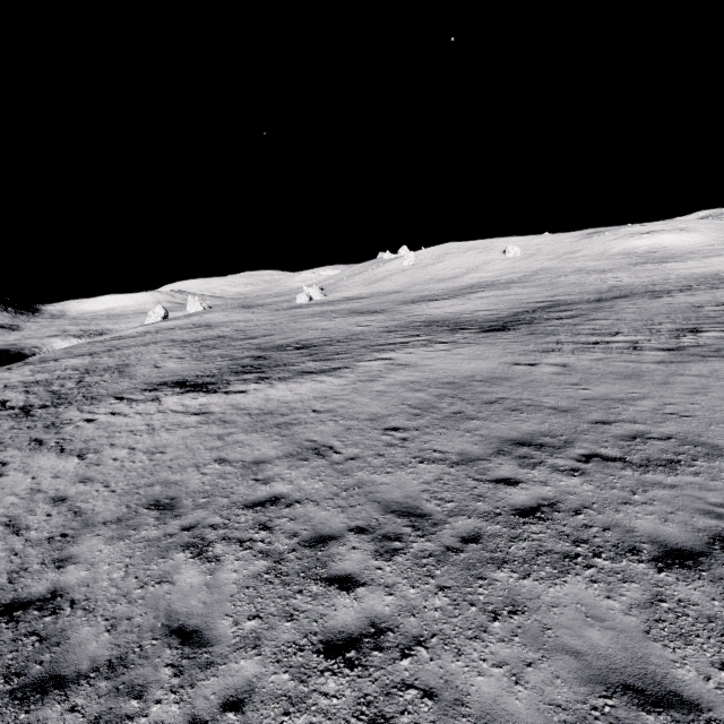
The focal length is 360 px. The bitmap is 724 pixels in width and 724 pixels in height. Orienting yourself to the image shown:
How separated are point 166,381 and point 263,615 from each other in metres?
20.3

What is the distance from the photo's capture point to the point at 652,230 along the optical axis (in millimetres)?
70562

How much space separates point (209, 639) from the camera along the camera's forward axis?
517 centimetres

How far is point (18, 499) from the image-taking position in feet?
32.8

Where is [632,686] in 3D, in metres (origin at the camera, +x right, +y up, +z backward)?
(2.97, -3.56, -3.97)

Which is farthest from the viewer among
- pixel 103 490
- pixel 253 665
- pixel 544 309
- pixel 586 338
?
pixel 544 309

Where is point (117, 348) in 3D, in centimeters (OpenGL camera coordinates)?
(-2861, 152, -4228)

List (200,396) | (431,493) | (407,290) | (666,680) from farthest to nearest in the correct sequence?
(407,290) > (200,396) > (431,493) > (666,680)

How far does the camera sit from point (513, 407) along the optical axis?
11719mm

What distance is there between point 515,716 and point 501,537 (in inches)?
106

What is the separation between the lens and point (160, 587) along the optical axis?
6.23 m

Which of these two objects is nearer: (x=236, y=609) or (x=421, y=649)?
(x=421, y=649)

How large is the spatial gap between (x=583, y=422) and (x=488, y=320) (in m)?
20.2

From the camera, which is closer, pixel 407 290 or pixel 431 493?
pixel 431 493

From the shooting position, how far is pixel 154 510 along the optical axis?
859 centimetres

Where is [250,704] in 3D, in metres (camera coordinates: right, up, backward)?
(-1.32, -4.05, -4.29)

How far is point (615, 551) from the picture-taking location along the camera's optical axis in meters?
5.73

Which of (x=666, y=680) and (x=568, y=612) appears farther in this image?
(x=568, y=612)

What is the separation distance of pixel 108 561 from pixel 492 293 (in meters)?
46.6

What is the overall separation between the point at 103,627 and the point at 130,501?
402 cm

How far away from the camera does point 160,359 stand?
3186cm

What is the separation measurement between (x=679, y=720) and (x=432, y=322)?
29.3m

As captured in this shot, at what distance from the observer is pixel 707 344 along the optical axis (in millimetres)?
15555
